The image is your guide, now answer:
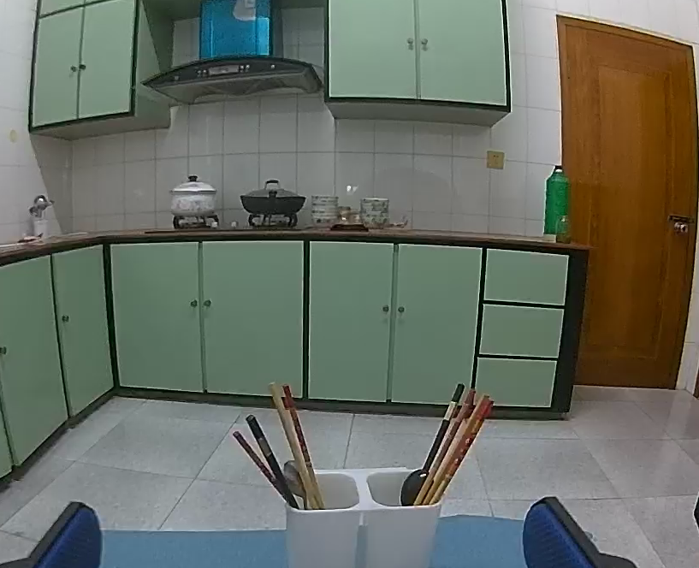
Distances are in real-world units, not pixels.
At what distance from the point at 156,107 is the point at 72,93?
445 mm

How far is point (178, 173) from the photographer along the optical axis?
2686mm

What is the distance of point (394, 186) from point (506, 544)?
7.273ft

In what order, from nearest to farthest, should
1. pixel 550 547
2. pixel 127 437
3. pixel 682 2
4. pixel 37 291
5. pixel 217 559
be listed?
pixel 550 547 → pixel 217 559 → pixel 37 291 → pixel 127 437 → pixel 682 2

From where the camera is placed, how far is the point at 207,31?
2273 mm

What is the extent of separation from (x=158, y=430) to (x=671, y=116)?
306.3cm

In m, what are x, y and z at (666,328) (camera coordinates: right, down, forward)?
(1.825, 0.195, 2.611)

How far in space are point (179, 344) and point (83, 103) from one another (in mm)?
1290

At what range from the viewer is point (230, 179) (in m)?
2.673

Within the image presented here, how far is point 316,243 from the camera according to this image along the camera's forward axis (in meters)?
2.146

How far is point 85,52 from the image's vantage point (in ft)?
7.154

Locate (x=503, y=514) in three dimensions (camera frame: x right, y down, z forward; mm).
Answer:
(489, 695, 1456)

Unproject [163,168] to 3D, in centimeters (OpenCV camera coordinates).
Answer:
(-99.5, -65.3, 268.7)

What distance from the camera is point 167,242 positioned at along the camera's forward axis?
7.198ft

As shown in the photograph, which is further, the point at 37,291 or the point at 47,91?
the point at 47,91

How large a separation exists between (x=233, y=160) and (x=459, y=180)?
45.82 inches

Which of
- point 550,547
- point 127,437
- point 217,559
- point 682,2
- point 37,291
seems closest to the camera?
point 550,547

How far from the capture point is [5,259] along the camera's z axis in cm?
148.4

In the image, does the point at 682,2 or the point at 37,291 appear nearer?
the point at 37,291

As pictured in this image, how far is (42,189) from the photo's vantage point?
8.001 ft

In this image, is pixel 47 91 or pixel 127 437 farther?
pixel 47 91

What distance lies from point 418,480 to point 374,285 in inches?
65.91

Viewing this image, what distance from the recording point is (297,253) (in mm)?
2158
